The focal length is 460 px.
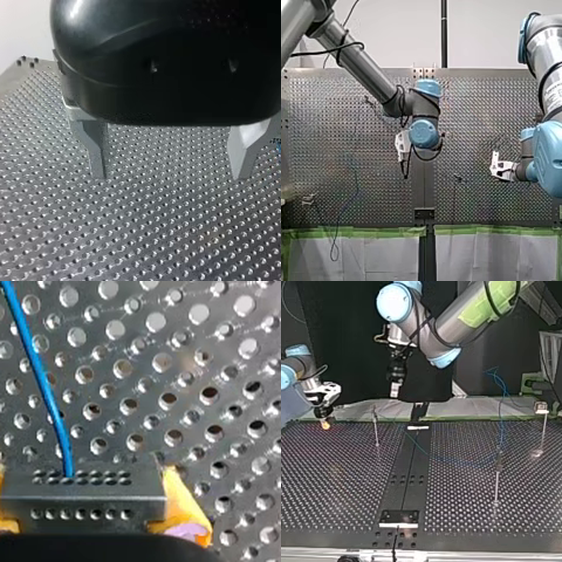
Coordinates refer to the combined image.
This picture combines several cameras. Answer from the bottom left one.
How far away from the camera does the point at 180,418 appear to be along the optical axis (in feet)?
0.79

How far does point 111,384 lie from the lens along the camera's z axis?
23.8 centimetres

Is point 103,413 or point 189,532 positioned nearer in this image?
point 189,532

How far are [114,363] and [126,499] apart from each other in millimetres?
131

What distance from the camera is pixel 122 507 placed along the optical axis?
11.3cm

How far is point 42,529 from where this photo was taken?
114mm

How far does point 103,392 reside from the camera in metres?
0.24

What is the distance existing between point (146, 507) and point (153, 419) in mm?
132

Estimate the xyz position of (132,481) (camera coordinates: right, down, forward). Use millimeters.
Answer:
(-2, 15, 119)

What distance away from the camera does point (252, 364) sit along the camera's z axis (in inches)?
8.99

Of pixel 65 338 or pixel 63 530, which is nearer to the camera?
pixel 63 530

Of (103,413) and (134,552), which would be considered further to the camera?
(103,413)

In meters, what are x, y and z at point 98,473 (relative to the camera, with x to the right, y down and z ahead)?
(-0.011, 0.014, 0.122)

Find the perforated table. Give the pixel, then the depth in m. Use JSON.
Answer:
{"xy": [246, 341], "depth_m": 0.225}

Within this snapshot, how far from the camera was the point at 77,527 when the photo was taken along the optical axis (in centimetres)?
11.3

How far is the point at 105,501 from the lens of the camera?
0.366ft
